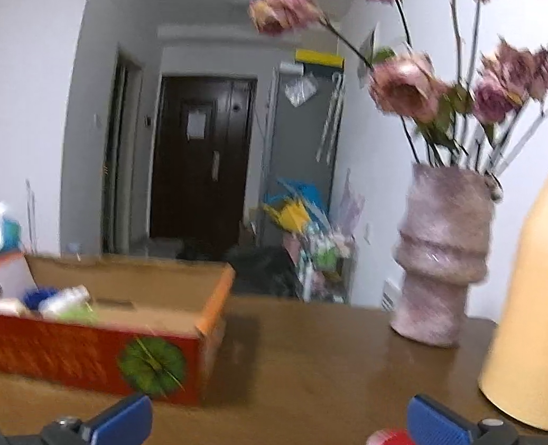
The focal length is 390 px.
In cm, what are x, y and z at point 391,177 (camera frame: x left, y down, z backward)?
(-49.6, -20.6, -162.6)

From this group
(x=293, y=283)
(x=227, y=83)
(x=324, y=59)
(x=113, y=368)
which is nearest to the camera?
(x=113, y=368)

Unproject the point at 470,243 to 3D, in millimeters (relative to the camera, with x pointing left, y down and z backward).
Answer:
(-249, 17, -459)

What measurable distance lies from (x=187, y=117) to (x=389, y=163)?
3.622 meters

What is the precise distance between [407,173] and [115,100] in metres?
3.184

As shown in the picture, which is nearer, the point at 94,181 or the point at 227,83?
the point at 94,181

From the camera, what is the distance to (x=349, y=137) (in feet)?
8.620

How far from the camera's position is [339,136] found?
116.89 inches

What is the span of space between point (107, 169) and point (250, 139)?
6.127 feet

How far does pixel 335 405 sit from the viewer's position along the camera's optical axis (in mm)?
329

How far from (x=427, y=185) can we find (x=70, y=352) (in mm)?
450

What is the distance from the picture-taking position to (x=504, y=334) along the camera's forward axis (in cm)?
34.7

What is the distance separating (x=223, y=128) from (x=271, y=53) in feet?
3.738

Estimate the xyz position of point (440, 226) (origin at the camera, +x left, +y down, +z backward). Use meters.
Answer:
(-0.210, -0.001, -0.468)

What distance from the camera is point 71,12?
2412mm

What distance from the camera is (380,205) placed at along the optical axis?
1757 millimetres

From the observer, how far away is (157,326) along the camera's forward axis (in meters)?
0.466

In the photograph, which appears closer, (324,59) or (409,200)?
(409,200)

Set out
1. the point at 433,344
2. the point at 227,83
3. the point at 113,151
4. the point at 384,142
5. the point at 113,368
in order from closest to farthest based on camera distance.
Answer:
1. the point at 113,368
2. the point at 433,344
3. the point at 384,142
4. the point at 113,151
5. the point at 227,83

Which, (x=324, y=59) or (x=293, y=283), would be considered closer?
(x=293, y=283)

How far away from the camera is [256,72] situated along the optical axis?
15.418ft

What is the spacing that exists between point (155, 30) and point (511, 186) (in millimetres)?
4572

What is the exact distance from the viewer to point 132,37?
357.8 centimetres
